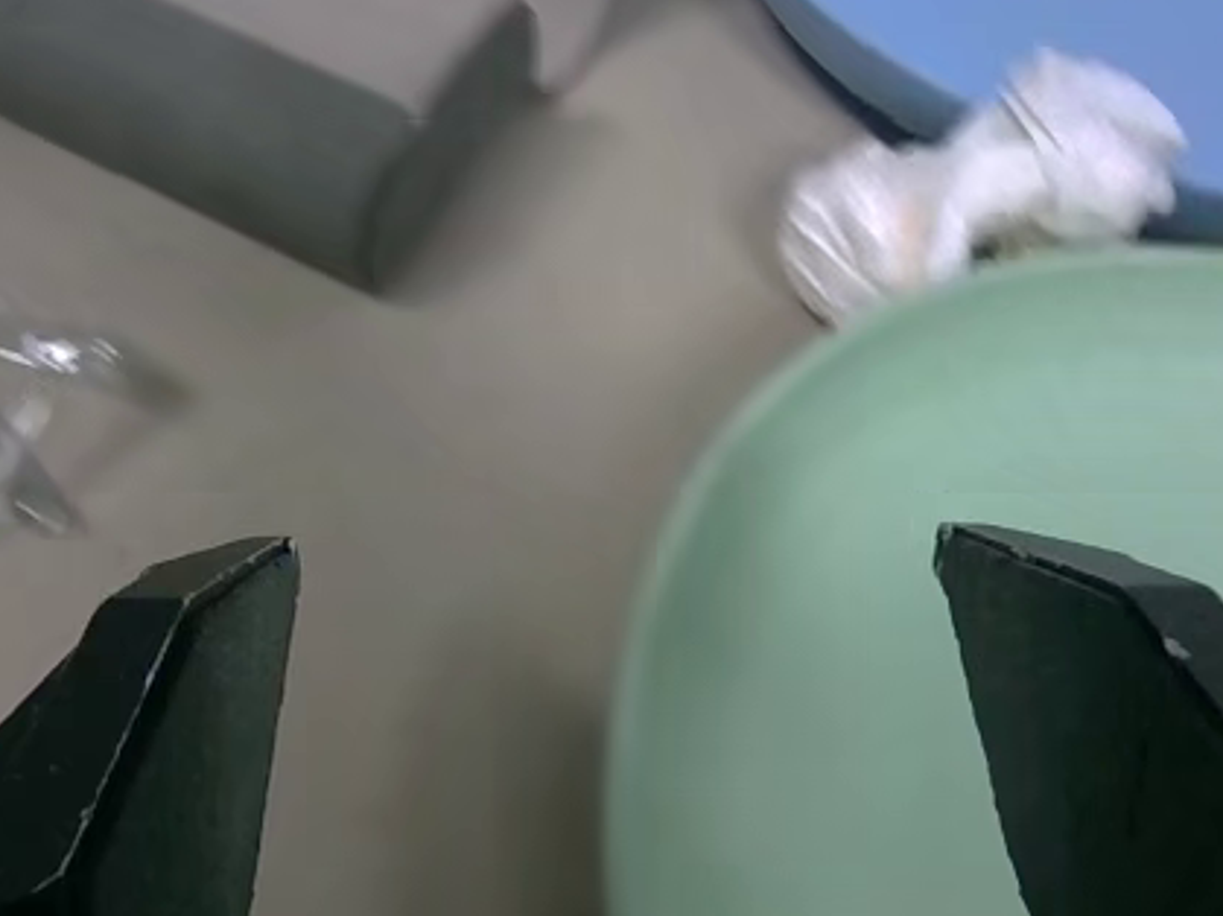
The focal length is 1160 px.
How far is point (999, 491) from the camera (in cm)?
17.0
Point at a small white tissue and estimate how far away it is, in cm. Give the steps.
Position in the image: (1066, 161)
Endpoints: (780, 234), (1172, 119)
Size in the image = sqrt((1172 - 780)**2 + (234 - 119)**2) = 409 px
Real size ~ 5.9 cm
Distance = focal length * real size / size in the image = 1160 * 5.9 / 409 = 16.7 cm
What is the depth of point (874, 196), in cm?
17.5
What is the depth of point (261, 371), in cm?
17.8
